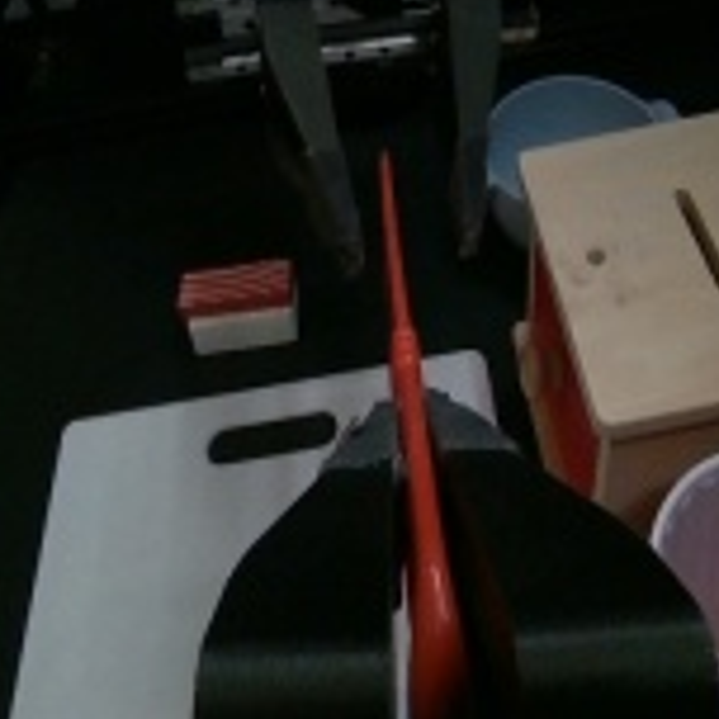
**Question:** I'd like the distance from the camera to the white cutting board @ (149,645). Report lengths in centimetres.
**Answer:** Approximately 39.4 centimetres.

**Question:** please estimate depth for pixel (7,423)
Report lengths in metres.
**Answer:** Approximately 0.488 metres.

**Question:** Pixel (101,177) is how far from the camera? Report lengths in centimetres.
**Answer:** Approximately 62.3 centimetres.

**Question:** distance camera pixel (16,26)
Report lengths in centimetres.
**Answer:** Approximately 71.0 centimetres.

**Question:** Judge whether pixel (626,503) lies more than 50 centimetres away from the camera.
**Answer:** Nope.

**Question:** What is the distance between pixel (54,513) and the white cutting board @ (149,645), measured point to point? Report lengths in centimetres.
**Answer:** Approximately 9.8 centimetres.

